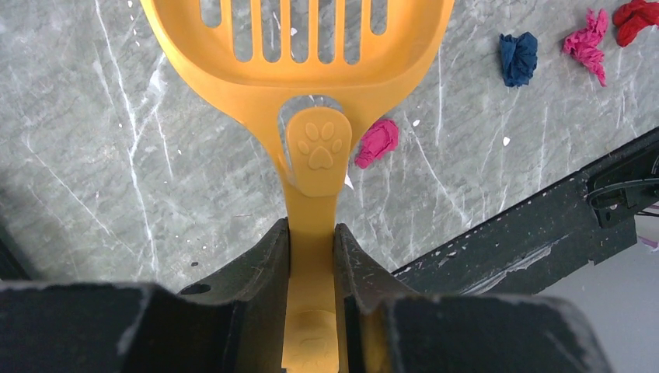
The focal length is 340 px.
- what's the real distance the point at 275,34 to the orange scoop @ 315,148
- The actual distance between the point at 275,34 and the orange scoop @ 315,148 is close to 21.3 cm.
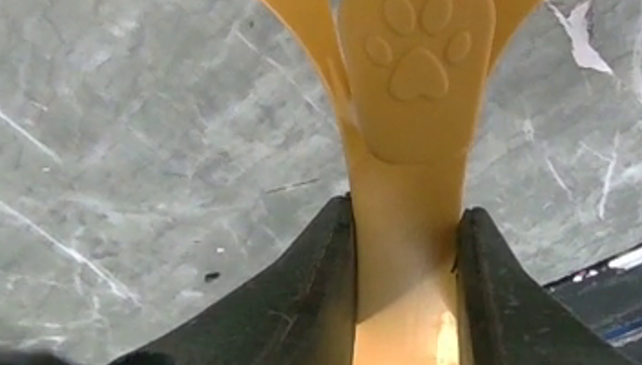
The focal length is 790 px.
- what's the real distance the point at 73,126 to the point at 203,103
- The actual distance between the point at 73,126 and the point at 203,103 is close to 3.7 cm.
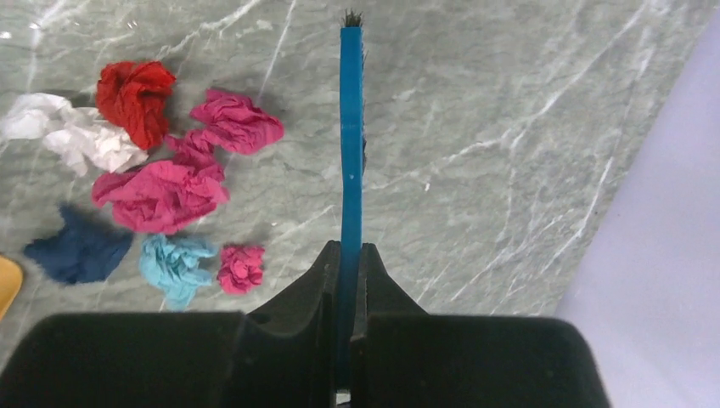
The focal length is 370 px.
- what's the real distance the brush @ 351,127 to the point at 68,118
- The actual distance between the brush @ 351,127 and the point at 68,118 is close to 14.9 cm.
